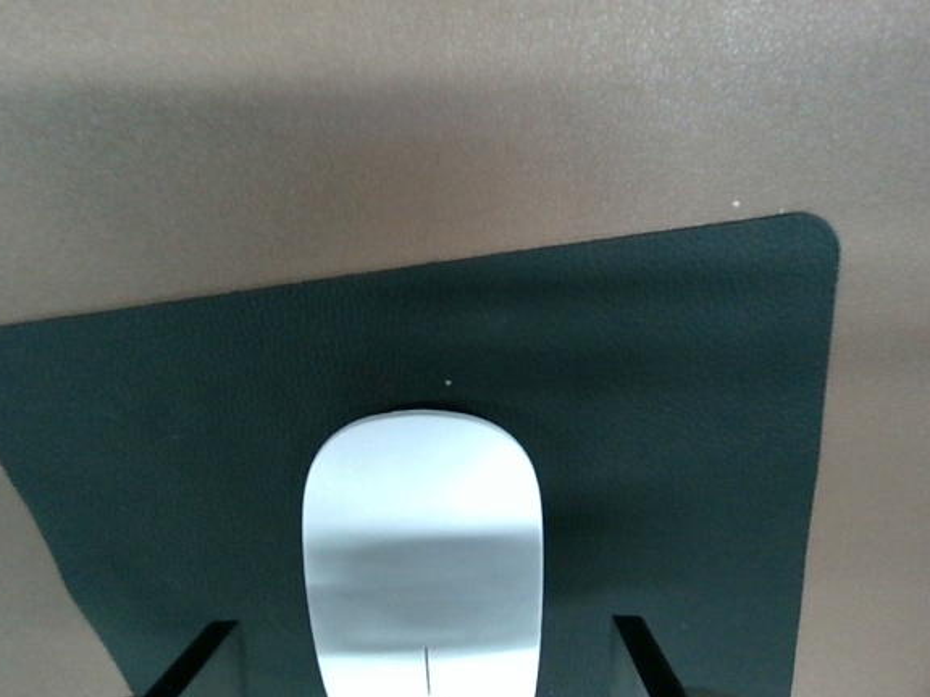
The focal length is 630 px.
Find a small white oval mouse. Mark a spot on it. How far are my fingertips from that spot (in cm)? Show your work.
Where the fingertips would meet: at (430, 630), depth ≈ 16.4 cm
Small white oval mouse: at (423, 525), depth ≈ 15.0 cm
Ahead = object depth - fingertip depth = 15.0 - 16.4 = -1.4 cm
Right of the fingertips ≈ -0.1 cm
Down from the fingertips ≈ -3.1 cm
Distance = sqrt(ahead^2 + right^2 + down^2) = sqrt((-1.4)^2 + (-0.1)^2 + (-3.1)^2) = 3.4 cm
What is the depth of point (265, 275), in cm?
14.1
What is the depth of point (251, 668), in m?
0.194
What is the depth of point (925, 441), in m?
0.160
